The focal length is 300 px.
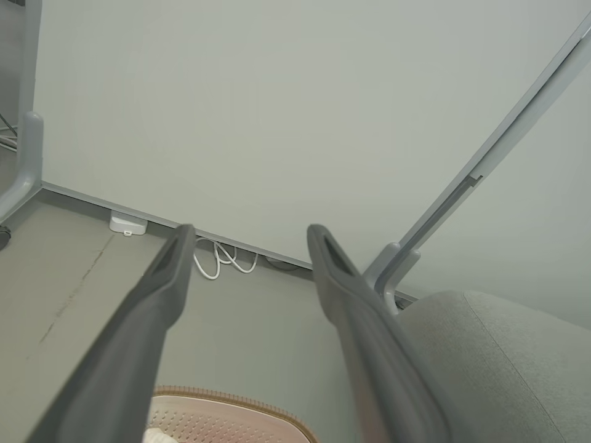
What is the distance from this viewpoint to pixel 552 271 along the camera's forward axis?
1.068 meters

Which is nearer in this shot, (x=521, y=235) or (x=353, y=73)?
(x=353, y=73)

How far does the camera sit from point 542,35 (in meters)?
0.625

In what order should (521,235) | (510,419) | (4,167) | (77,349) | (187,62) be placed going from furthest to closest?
(521,235) > (4,167) > (187,62) > (77,349) > (510,419)

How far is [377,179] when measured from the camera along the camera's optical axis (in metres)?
0.778

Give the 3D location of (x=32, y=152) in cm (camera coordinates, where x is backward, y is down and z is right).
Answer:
(-59.7, -15.5, -58.6)

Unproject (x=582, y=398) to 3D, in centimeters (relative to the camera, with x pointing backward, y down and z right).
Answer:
(-45.9, 25.7, 41.5)

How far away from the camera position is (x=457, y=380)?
52.3 centimetres

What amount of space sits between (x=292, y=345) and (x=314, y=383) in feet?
0.321

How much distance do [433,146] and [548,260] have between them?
0.641m

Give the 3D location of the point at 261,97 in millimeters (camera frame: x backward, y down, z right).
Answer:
(-620, -261, -69)

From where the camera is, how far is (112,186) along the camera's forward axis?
0.684 m

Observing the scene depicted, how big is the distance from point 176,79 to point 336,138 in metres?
0.366

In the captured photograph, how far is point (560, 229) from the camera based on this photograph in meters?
0.955

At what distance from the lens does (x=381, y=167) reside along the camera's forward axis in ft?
2.493

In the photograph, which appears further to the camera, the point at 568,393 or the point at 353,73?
the point at 353,73

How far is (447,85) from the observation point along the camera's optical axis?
663 millimetres

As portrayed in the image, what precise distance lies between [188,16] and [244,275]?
2.070 ft

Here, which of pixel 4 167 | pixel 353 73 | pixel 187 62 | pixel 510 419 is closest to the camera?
pixel 510 419

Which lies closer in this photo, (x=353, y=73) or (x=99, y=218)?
(x=353, y=73)

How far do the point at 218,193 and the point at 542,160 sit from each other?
82.1cm

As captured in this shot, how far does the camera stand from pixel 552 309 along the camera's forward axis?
3.928ft

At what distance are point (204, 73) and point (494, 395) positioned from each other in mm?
739
